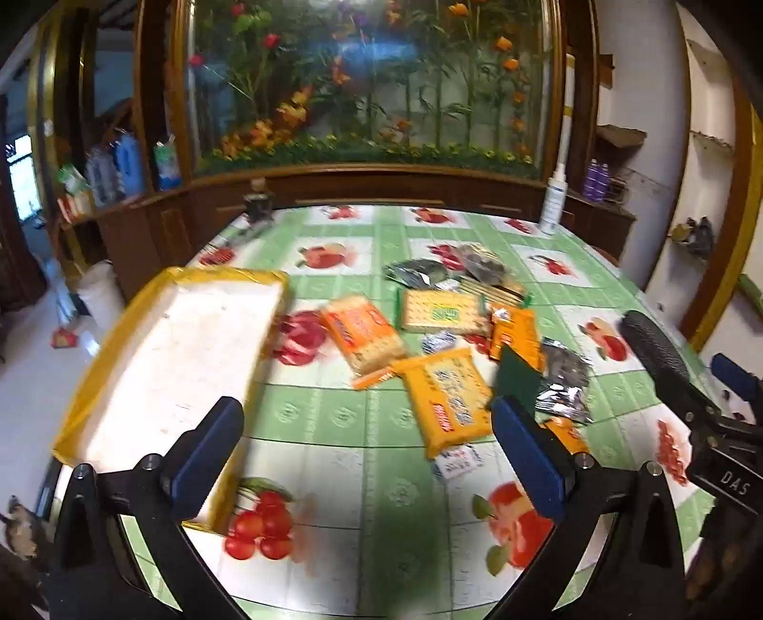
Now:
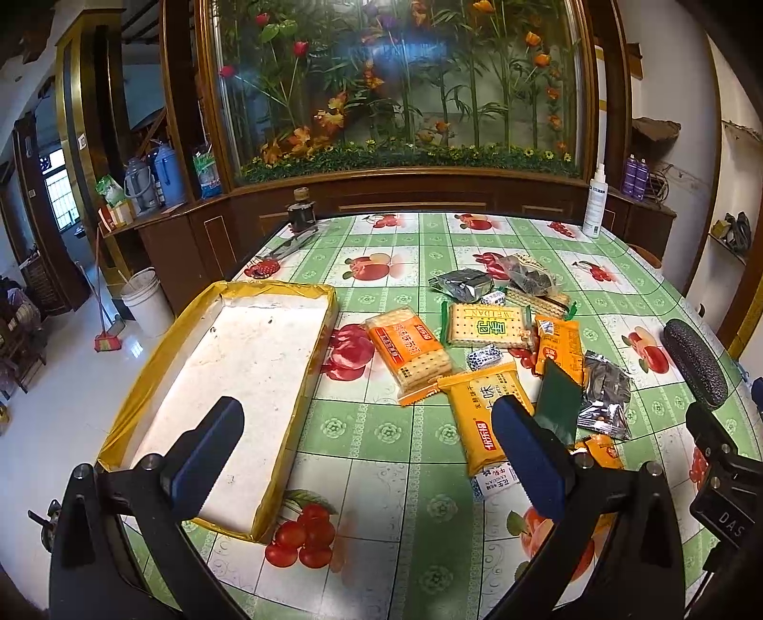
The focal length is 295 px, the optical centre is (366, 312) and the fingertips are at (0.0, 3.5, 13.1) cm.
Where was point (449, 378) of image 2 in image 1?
[403, 362]
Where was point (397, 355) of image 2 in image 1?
[351, 340]
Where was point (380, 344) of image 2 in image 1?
[333, 329]
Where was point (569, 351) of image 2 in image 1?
[525, 338]
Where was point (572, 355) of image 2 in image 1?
[528, 341]
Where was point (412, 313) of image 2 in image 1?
[365, 300]
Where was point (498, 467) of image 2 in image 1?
[458, 449]
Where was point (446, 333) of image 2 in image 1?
[399, 318]
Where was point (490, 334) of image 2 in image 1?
[444, 320]
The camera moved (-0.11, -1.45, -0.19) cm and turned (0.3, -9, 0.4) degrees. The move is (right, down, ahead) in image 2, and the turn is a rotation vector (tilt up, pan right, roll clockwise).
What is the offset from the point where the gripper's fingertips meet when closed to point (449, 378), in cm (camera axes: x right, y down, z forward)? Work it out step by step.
Same point in image 1: (403, 362)
Lens distortion: too large to triangulate
Depth by eye ≈ 25.7 cm
Right of the camera ≈ 7.6 cm
Down from the camera ≈ 6.0 cm
Offset = (right, down, depth) - fingertips = (7.6, 6.0, 25.7) - (0.0, 3.5, 13.1) = (7.6, 2.5, 12.6) cm
Between the fingers? no
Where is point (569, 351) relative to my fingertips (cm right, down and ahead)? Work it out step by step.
Same point in image 1: (525, 338)
Lens distortion: too large to triangulate
Depth by eye ≈ 26.6 cm
Right of the camera ≈ 22.3 cm
Down from the camera ≈ 4.3 cm
Offset = (right, down, depth) - fingertips = (22.3, 4.3, 26.6) - (0.0, 3.5, 13.1) = (22.3, 0.8, 13.5) cm
Between the fingers? no
